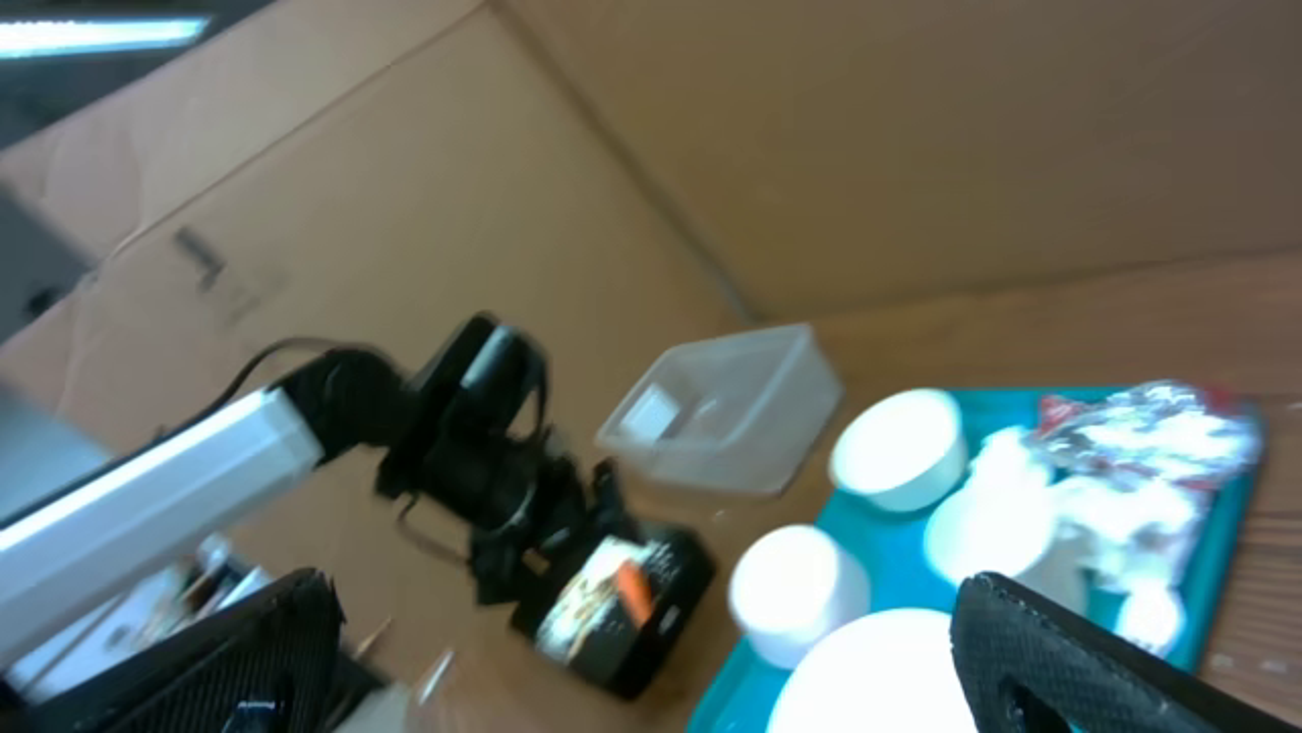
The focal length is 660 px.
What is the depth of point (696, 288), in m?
1.101
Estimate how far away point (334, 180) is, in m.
0.849
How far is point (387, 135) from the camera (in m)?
0.876
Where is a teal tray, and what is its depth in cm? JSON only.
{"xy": [879, 536], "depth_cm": 57.2}
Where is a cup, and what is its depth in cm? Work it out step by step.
Position in the image: (798, 589)
Opposite edges: (741, 629), (846, 552)
Span in pixels = √((846 - 741)² + (629 - 552)²) = 130 px
Real span ≈ 10.3 cm
Depth = focal length × real span / span in pixels = 660 × 10.3 / 130 = 52.3 cm
